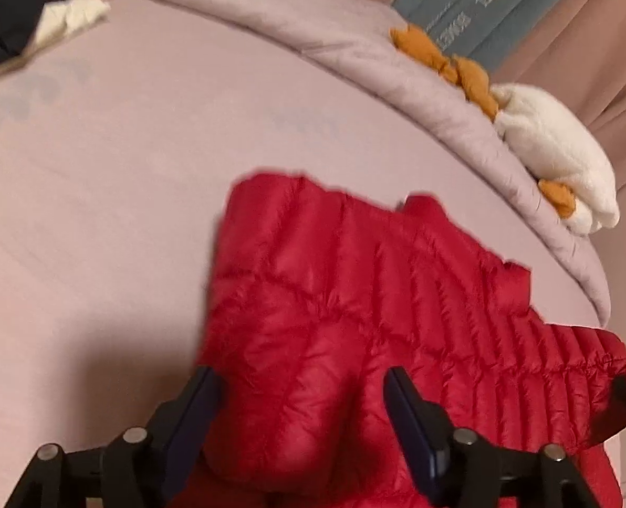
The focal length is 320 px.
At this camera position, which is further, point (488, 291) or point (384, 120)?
point (384, 120)

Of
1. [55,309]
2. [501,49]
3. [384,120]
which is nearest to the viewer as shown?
[55,309]

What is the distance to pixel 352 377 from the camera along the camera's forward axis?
0.463 feet

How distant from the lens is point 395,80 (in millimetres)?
463

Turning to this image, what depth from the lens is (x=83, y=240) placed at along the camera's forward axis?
0.496ft

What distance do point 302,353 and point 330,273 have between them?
0.044m

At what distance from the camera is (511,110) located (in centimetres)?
58.6

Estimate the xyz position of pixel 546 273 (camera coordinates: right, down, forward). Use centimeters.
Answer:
(44.0, 2.3, 49.1)

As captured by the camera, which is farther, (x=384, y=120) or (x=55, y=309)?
(x=384, y=120)

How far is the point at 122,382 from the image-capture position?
0.124 m

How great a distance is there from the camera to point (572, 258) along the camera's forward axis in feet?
1.891

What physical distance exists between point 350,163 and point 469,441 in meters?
0.291

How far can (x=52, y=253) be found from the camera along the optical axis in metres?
0.137

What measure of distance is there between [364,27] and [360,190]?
54.0 cm

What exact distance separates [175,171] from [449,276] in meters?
0.231

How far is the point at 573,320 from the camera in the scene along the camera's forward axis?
0.473 meters

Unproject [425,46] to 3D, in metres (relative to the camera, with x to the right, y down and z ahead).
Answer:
(0.276, -0.523, 0.646)

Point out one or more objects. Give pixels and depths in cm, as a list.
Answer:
- pale lilac bed sheet (68,220): 15.2 cm
